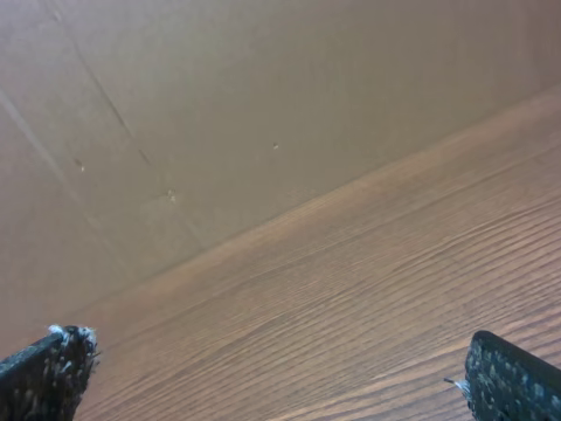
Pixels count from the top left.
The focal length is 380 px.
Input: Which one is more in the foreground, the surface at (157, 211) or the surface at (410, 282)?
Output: The surface at (410, 282) is closer to the camera.
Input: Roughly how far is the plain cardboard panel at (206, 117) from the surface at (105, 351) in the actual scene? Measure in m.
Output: That's roughly 0.367 m.
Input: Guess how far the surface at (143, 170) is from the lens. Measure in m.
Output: About 0.611 m.
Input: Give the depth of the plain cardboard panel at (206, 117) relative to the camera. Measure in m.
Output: About 0.583 m.
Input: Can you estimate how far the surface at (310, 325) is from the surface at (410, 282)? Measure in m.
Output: Roughly 0.107 m in a straight line.
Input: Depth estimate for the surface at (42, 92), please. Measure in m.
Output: Close to 0.559 m.
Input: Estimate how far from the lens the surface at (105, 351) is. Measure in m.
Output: It's about 0.528 m away.
